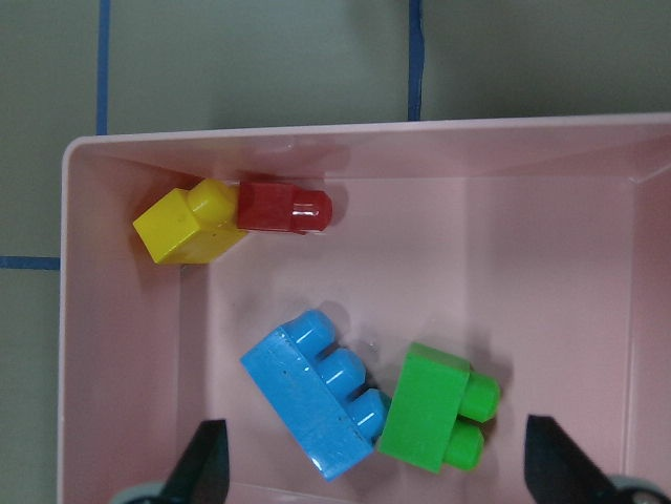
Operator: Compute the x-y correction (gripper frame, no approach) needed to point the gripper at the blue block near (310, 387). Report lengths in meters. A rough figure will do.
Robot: Left 0.03 m, then down 0.04 m
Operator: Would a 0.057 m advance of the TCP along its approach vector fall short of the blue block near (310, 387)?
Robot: Yep
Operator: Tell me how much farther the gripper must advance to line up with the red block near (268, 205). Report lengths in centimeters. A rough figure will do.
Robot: 16 cm
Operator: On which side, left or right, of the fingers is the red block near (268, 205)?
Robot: Left
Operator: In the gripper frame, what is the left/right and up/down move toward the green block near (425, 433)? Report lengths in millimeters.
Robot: Right 39 mm, then down 62 mm
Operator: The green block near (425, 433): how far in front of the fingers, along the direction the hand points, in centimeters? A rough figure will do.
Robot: 12 cm
